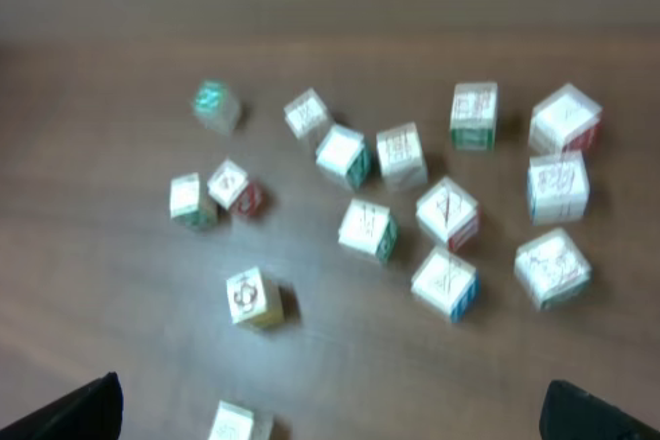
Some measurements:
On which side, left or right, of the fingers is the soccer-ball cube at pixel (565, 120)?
Right.
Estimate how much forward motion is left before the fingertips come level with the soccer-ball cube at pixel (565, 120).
Roughly 8.6 inches.
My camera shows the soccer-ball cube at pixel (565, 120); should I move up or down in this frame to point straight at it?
Up.
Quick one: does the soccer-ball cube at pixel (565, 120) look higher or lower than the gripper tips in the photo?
Higher.
